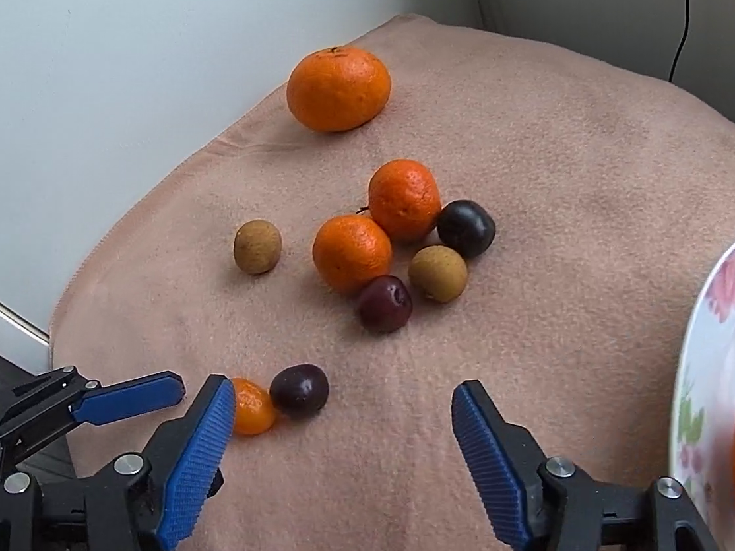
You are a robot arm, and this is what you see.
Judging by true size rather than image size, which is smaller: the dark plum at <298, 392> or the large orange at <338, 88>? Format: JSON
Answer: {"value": "dark plum"}
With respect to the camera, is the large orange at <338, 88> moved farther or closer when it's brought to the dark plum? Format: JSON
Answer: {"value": "closer"}
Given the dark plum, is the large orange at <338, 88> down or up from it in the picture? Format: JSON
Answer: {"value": "up"}
